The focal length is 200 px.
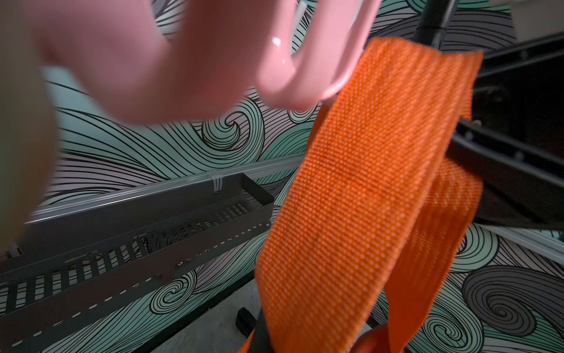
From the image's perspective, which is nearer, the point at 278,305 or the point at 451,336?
the point at 278,305

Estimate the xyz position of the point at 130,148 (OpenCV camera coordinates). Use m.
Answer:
(-0.240, -0.049, 0.321)

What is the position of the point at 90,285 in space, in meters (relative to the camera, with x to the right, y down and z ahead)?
(-0.194, 0.101, 0.203)

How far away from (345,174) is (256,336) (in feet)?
0.183

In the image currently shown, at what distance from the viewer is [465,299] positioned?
48.1 centimetres

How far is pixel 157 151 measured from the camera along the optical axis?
0.351 meters

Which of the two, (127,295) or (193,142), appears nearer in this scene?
(127,295)

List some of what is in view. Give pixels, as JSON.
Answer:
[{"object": "strap", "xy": [351, 199]}, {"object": "blurred pink hook", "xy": [290, 70]}]

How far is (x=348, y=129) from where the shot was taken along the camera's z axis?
6.4cm

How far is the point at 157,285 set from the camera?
0.867 ft

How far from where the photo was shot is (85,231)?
0.288 m

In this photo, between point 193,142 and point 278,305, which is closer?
point 278,305

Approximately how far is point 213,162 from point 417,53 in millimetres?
420

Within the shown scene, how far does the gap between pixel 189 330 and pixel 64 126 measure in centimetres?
50.9

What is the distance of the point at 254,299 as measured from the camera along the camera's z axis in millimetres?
615

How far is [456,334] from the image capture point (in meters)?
0.508

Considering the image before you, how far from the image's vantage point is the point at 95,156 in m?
0.293

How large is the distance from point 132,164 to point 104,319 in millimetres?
327
